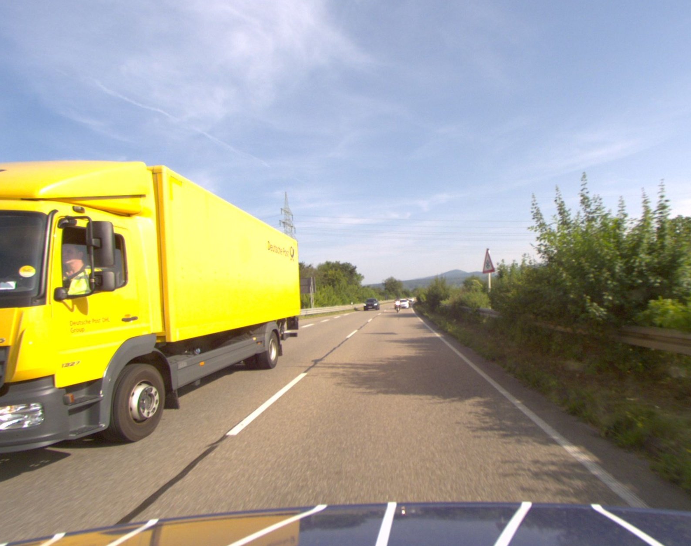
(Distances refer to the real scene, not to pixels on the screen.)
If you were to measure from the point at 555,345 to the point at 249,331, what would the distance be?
6.41 m

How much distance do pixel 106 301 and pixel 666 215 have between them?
22.1ft

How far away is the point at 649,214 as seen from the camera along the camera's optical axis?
5.34 m

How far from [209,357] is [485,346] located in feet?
23.5

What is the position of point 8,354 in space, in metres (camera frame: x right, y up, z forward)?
(-2.83, -0.72, 3.73)

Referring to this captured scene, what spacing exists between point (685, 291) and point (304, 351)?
1055 centimetres

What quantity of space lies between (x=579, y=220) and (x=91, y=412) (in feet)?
27.0

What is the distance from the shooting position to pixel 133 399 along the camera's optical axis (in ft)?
15.5

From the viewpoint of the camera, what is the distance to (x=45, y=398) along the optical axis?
12.4ft

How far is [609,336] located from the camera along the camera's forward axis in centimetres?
533

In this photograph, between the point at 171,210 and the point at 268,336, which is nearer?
the point at 171,210

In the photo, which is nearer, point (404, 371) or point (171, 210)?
point (171, 210)

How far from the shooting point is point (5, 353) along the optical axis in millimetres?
3744

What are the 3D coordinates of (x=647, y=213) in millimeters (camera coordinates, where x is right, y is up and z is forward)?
(4529, 886, 5494)

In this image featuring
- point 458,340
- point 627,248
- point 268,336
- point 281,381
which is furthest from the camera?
point 458,340

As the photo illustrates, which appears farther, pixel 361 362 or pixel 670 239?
pixel 361 362

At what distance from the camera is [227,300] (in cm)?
704

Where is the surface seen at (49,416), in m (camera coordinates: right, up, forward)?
(-2.57, -1.28, 3.77)

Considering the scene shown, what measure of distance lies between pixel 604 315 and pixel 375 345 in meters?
9.26

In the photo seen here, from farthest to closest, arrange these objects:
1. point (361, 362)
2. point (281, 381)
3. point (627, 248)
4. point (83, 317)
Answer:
point (361, 362) → point (281, 381) → point (627, 248) → point (83, 317)

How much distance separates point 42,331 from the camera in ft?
12.4

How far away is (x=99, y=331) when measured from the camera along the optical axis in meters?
4.37

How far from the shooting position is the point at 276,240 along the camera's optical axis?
10260mm
